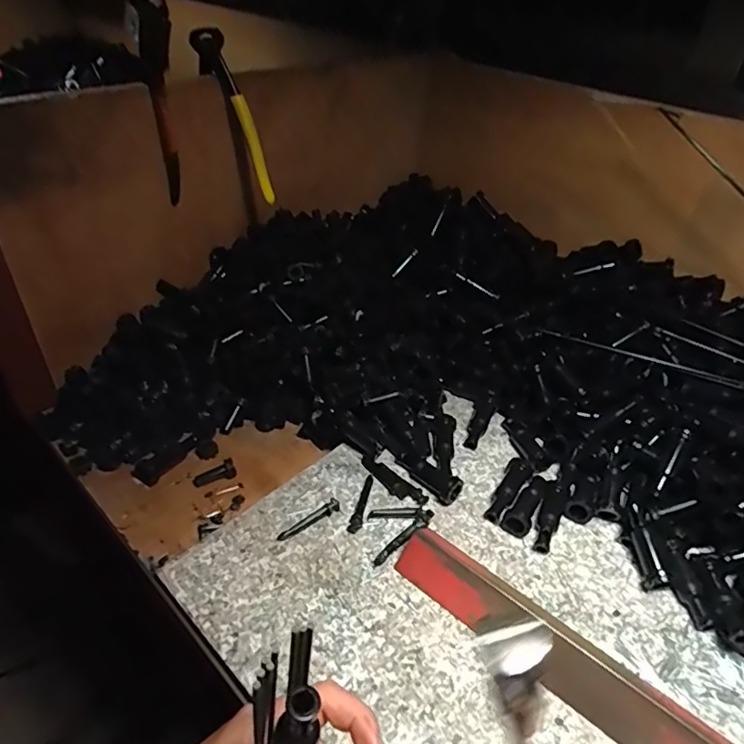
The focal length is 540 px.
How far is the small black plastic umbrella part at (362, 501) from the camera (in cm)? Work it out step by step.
Edge pixels: (371, 474), (351, 534)
Real span ≈ 5.4 cm
Span in pixels = sqrt((371 - 351)^2 + (534 - 474)^2) = 63 px
Distance = focal length * real span / span in pixels = 540 * 5.4 / 63 = 46.3 cm
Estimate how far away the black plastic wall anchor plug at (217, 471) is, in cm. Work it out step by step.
Edge pixels: (192, 482), (235, 466)
Real span ≈ 4.3 cm
Span in pixels = sqrt((235 - 192)^2 + (482 - 466)^2) = 46 px
Distance = focal length * real span / span in pixels = 540 * 4.3 / 46 = 50.5 cm
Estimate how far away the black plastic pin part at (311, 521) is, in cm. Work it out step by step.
Edge pixels: (279, 541), (338, 501)
Real span ≈ 6.0 cm
Span in pixels = sqrt((338 - 279)^2 + (541 - 501)^2) = 71 px
Distance = focal length * real span / span in pixels = 540 * 6.0 / 71 = 45.6 cm
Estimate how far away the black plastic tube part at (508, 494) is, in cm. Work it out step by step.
Edge pixels: (524, 460), (492, 523)
Real span ≈ 6.4 cm
Span in pixels = sqrt((524 - 492)^2 + (523 - 460)^2) = 71 px
Distance = focal length * real span / span in pixels = 540 * 6.4 / 71 = 48.7 cm
